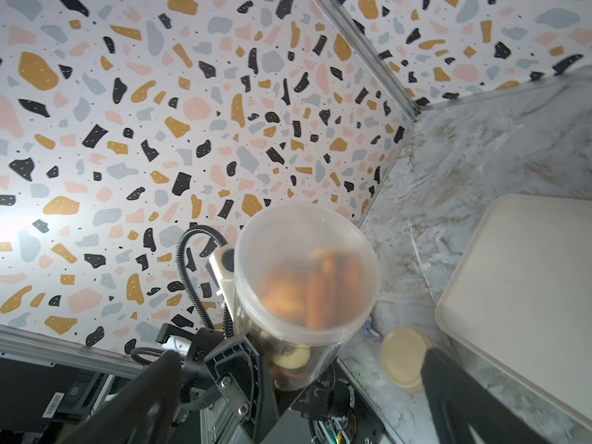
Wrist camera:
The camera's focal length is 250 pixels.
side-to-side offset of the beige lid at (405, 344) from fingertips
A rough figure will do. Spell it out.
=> Fifteen centimetres right.
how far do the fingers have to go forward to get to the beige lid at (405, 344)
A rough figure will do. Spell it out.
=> Twenty centimetres.
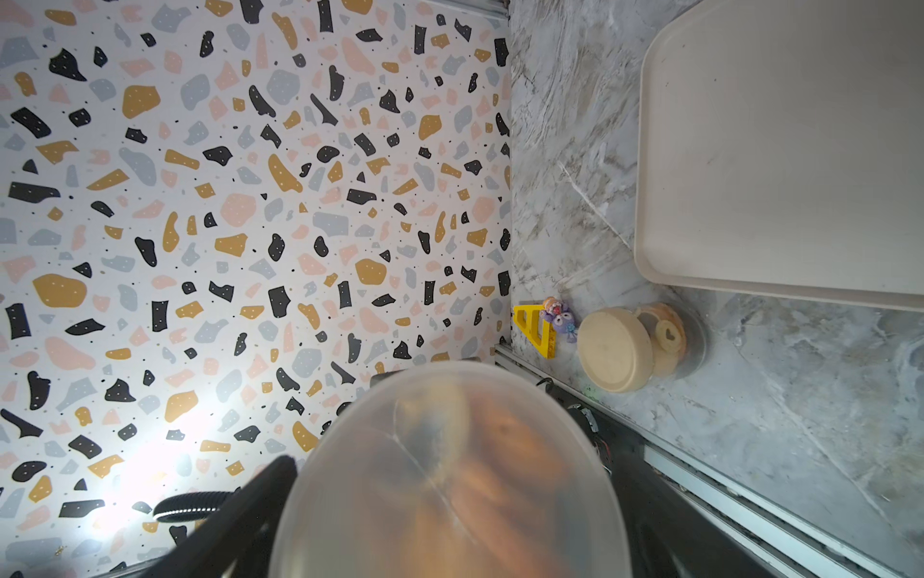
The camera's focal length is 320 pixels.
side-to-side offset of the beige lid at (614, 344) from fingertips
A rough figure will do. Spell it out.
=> Sixteen centimetres right.
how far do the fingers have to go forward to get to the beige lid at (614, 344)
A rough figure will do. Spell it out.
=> Twenty-one centimetres.
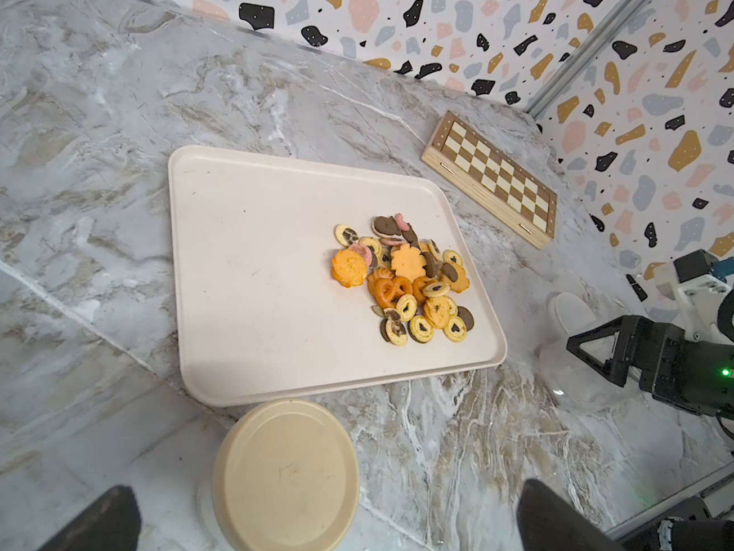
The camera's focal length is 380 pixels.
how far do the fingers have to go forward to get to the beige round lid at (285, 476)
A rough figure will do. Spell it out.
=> Eight centimetres.
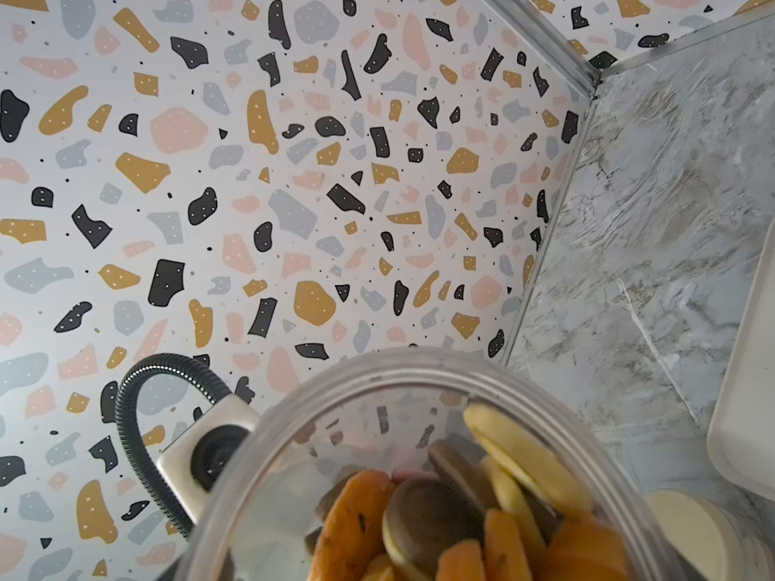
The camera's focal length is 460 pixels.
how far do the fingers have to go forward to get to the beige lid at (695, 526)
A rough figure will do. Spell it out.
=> Sixteen centimetres.
